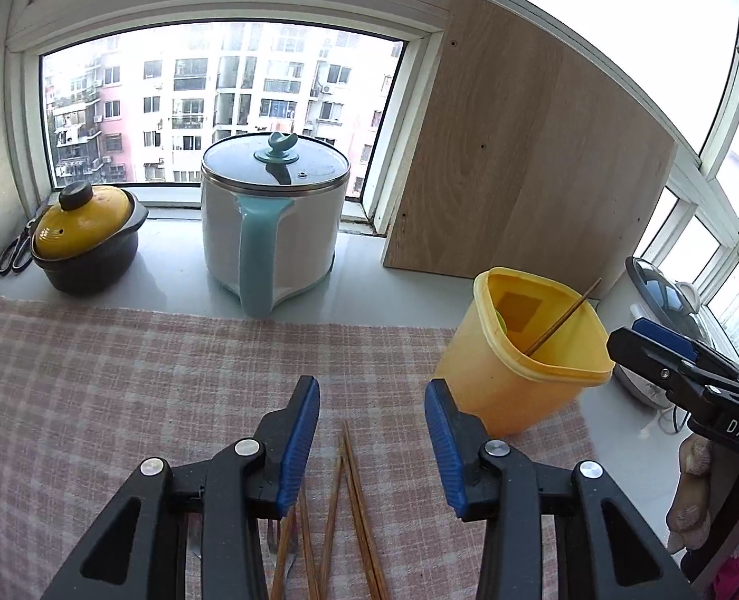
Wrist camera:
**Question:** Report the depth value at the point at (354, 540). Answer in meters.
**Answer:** 0.212 m

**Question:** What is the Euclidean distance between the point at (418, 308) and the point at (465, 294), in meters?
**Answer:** 0.095 m

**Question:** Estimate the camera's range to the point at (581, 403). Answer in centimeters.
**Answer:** 37.0 cm

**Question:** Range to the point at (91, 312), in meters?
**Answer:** 0.281 m

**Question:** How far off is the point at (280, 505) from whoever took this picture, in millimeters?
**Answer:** 64 mm

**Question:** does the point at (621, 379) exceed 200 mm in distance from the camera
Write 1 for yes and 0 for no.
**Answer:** 1

